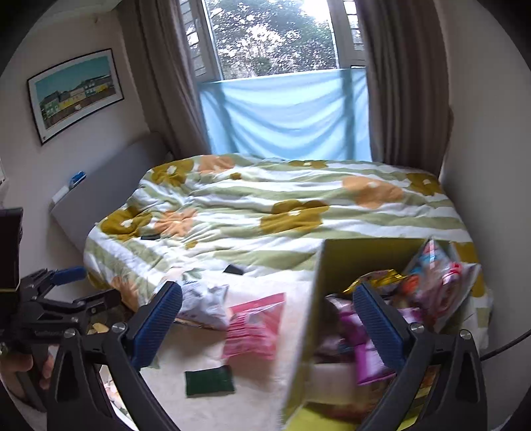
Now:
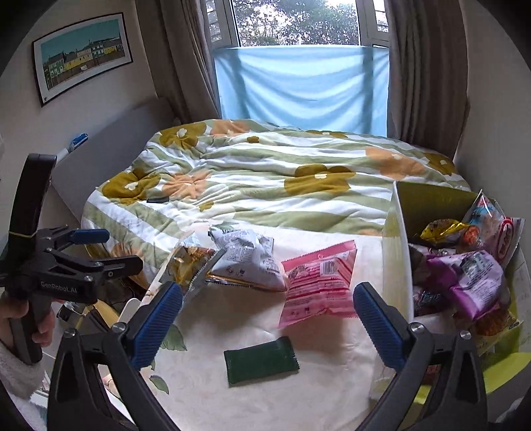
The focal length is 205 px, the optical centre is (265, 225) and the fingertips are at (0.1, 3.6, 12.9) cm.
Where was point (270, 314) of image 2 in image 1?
[218, 347]
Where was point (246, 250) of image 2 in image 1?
[196, 300]
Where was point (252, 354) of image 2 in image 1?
[203, 376]
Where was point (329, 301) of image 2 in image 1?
[252, 344]
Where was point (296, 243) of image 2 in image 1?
[247, 290]
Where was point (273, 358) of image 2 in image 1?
[217, 380]
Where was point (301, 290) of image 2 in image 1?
[234, 333]
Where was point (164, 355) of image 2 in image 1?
[145, 371]
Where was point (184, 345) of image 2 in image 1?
[159, 365]
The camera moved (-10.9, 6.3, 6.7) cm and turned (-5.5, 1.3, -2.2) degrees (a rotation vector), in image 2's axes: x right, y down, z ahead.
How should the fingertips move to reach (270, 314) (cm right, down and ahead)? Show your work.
Same point in image 1: (218, 347)
Lens distortion: too large to triangulate
Depth by eye ≈ 27.0 cm
Right of the camera ≈ 0.7 cm
Down from the camera ≈ 12.6 cm
Offset = (right, down, depth) - fingertips = (0.7, 12.6, 27.0) - (0.1, 3.6, 12.9) = (0.6, 9.0, 14.1) cm
Between the fingers? no
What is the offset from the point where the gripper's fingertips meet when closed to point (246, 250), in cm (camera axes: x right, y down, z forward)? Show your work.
Same point in image 1: (196, 300)
Lens distortion: too large to triangulate
Depth by eye ≈ 27.1 cm
Right of the camera = (x - centre x) × depth / focal length = (246 - 265) × 27.1 / 205 = -2.5 cm
Down from the camera = (y - centre y) × depth / focal length = (250 - 225) × 27.1 / 205 = 3.3 cm
Offset = (right, down, depth) - fingertips = (-2.5, 3.3, 27.1) - (0.1, 3.6, 12.9) = (-2.6, -0.3, 14.2) cm
Between the fingers? no
